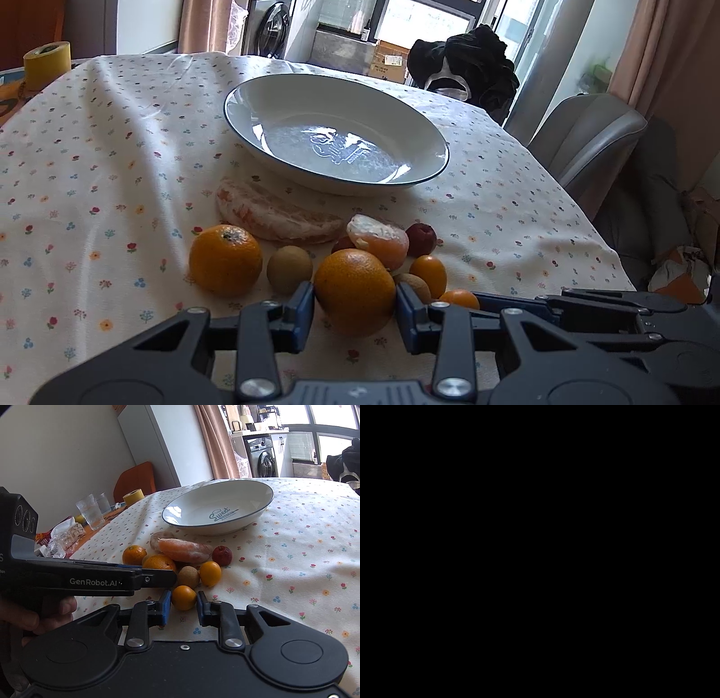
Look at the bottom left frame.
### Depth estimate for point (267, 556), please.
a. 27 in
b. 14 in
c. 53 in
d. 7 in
d

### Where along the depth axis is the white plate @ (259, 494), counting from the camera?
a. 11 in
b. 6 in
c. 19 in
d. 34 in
a

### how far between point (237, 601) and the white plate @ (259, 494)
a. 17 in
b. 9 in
b

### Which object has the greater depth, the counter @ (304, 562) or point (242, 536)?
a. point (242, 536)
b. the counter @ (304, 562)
a

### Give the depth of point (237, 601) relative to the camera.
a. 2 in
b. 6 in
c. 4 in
b

